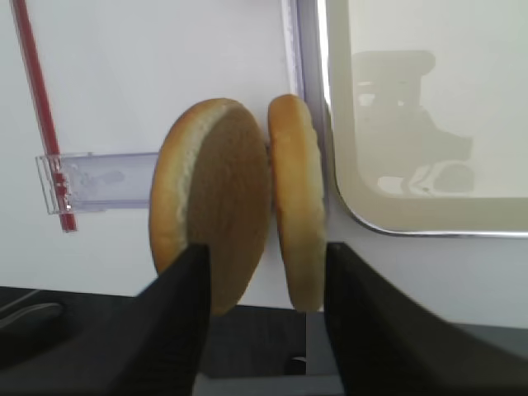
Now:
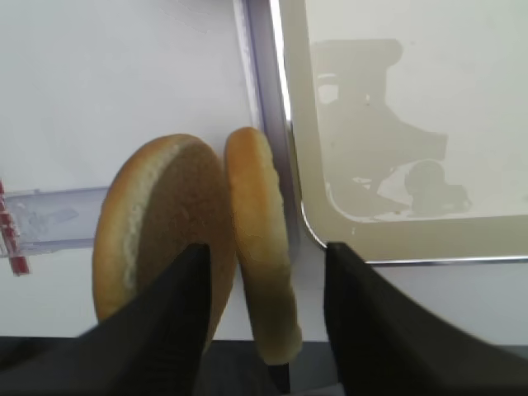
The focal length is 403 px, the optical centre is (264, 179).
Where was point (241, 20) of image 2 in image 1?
[288, 0]
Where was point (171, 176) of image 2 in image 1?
[218, 133]
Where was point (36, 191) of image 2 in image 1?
[89, 154]
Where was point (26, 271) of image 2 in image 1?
[74, 229]
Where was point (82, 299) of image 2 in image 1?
[123, 257]
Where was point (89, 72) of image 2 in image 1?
[145, 45]
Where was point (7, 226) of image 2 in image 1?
[61, 185]
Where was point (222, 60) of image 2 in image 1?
[267, 37]
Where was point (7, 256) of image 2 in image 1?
[57, 213]
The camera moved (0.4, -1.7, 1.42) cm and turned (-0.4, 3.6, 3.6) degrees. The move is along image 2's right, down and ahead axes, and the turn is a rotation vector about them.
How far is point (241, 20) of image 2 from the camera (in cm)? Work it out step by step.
In image 1: (288, 0)
Lens distortion: small
Without the rotation = (288, 0) rotated by (0.4, -3.6, -3.6) degrees = (251, -4)
Parallax in y = -4 - 20 = -24 px
Pixels from centre = -4 - 179 = -183 px
Depth = (focal length × move down - pixels from centre × move ahead) / parallax = (403 × (-1.7) - (-183) × 1.42) / (-24) = (-685.1 - (-259.86)) / (-24) = -425.24 / (-24) = 17.7 cm
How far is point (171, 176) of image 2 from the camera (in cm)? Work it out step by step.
In image 1: (218, 133)
Lens distortion: small
Without the rotation = (218, 133) rotated by (0.4, -3.6, -3.6) degrees = (189, 134)
Parallax in y = 134 - 176 = -42 px
Pixels from centre = 134 - 179 = -45 px
Depth = (focal length × move down - pixels from centre × move ahead) / parallax = (403 × (-1.7) - (-45) × 1.42) / (-42) = (-685.1 - (-63.9)) / (-42) = -621.2 / (-42) = 14.8 cm
